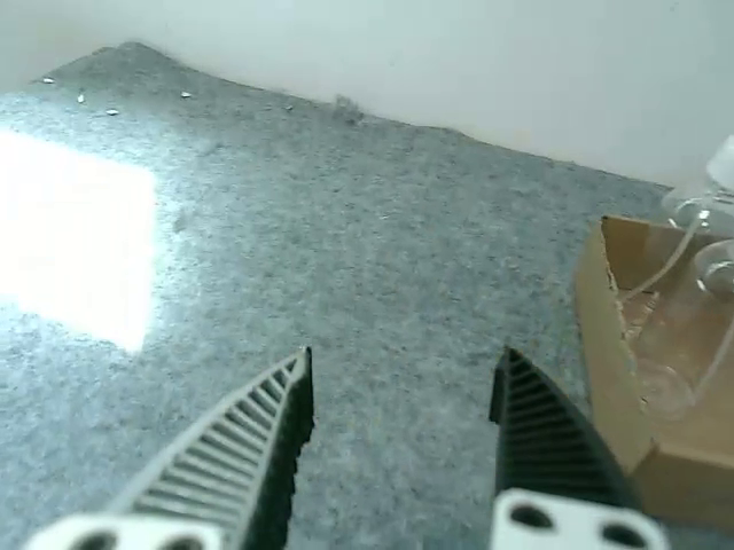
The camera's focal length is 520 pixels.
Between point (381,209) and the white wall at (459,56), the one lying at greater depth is the white wall at (459,56).
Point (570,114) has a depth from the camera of 48.4 centimeters.
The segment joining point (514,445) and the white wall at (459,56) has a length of 45.0 centimeters.
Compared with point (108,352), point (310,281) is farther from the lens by 4.4 centimeters.
